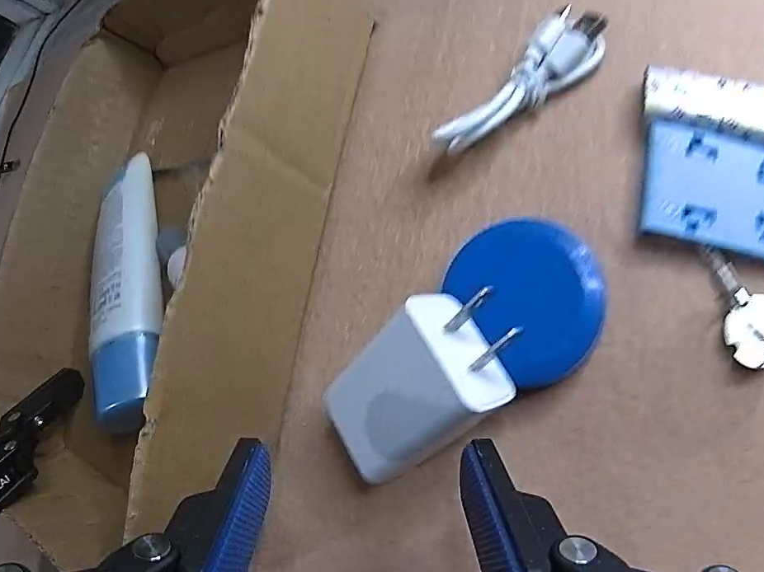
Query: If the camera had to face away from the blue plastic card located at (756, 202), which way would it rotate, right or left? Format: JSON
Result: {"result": "left"}
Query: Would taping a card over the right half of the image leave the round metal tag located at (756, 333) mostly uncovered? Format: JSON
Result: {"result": "no"}
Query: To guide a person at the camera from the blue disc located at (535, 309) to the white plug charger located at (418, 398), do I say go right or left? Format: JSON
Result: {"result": "left"}
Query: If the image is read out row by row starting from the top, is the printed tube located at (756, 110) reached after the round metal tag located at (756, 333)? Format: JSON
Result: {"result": "no"}
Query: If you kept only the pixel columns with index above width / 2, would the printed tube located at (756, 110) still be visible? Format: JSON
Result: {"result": "yes"}
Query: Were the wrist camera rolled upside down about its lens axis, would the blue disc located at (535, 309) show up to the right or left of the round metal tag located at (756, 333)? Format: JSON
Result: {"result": "right"}
